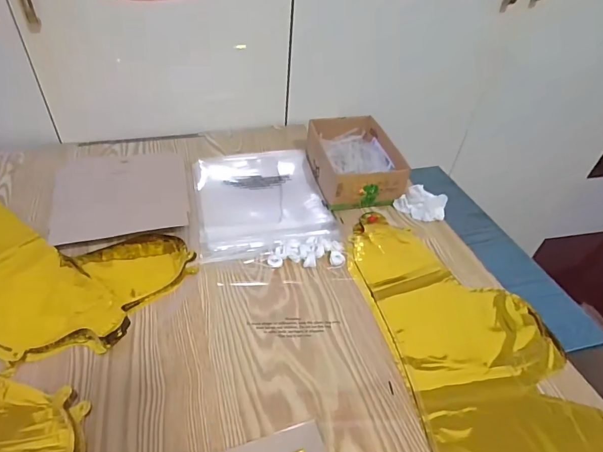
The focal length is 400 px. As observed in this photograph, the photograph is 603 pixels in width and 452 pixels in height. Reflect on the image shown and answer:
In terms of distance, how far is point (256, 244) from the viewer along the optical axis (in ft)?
1.91

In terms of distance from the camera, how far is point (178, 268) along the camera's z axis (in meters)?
0.53

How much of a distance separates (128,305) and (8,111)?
122.3cm

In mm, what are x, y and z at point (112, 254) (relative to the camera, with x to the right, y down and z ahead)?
(-275, 41, 555)

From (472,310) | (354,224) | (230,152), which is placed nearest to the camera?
(472,310)

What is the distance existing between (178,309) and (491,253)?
522 mm

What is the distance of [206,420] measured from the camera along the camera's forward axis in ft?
1.30

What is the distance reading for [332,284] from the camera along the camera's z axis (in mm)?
545

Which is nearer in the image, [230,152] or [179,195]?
[179,195]

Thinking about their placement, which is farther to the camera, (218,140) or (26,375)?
(218,140)

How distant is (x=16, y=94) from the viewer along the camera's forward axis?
127.0cm

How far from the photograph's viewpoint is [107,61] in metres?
0.70

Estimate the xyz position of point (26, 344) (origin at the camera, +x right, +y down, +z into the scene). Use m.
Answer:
(-0.317, 0.137, 0.429)

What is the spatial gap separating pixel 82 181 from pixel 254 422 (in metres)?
0.47

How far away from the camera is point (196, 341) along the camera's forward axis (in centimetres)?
46.0

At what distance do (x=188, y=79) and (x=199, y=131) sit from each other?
0.11m

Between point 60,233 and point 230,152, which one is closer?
point 60,233

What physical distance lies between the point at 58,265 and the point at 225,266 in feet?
0.76

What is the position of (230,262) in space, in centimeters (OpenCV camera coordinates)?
(-10.0, 5.2, 55.4)

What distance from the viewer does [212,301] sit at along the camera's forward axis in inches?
19.88

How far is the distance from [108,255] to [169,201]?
0.13m

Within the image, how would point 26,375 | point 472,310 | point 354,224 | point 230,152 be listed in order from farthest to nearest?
point 230,152 → point 354,224 → point 472,310 → point 26,375

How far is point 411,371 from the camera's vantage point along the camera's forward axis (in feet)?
1.51
